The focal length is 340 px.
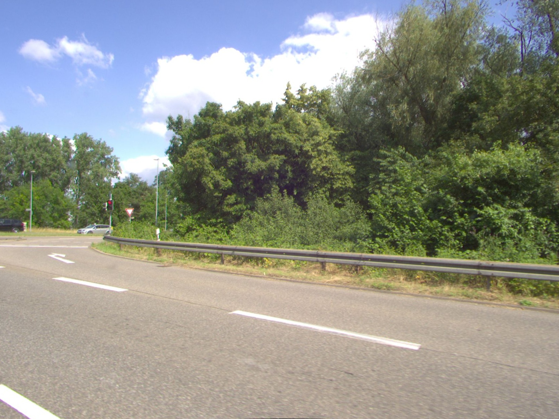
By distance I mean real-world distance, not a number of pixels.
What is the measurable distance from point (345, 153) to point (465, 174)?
53.2ft

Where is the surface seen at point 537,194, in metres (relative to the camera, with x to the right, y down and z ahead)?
(8.20, -0.46, 10.81)

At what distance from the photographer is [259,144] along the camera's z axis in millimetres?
24031

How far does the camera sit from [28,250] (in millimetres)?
16178

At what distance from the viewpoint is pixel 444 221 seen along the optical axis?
11.5 m

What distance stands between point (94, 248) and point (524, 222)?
20.2 meters

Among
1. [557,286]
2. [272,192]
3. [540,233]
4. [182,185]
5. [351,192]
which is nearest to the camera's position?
[557,286]

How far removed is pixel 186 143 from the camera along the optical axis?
98.3 ft

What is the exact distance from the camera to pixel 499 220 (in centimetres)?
1021

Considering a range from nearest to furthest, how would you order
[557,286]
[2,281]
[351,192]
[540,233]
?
[557,286]
[2,281]
[540,233]
[351,192]

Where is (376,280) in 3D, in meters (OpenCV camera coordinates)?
(2.49, 1.75, 8.77)

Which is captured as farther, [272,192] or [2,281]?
[272,192]

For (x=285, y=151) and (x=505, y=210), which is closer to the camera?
(x=505, y=210)

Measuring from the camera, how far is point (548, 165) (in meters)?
11.2

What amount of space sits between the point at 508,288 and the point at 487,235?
9.02 feet

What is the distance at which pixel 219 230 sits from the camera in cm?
2367

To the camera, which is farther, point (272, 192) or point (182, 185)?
point (182, 185)

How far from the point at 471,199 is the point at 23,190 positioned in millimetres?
90497

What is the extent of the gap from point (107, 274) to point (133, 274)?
0.68m

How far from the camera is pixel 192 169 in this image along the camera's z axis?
2207cm

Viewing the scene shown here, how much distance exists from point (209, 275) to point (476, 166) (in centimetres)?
935

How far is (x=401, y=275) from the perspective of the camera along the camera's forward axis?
910 cm

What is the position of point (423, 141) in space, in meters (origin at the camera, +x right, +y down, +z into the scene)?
(10.38, -4.70, 24.68)
